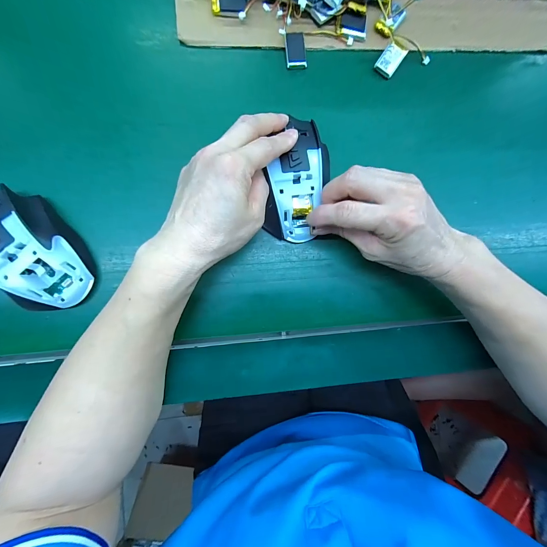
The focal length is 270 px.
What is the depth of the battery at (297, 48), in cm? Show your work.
Edges: (293, 32), (297, 68)
Real size ≈ 3.6 cm
Size in the image = sqrt((297 - 293)^2 + (68 - 32)^2) = 36 px
Distance = focal length * real size / size in the image = 270 * 3.6 / 36 = 27.0 cm
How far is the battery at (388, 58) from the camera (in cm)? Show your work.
Edges: (399, 46), (380, 74)
Real size ≈ 3.5 cm
Size in the image = sqrt((399 - 380)^2 + (74 - 46)^2) = 34 px
Distance = focal length * real size / size in the image = 270 * 3.5 / 34 = 27.8 cm
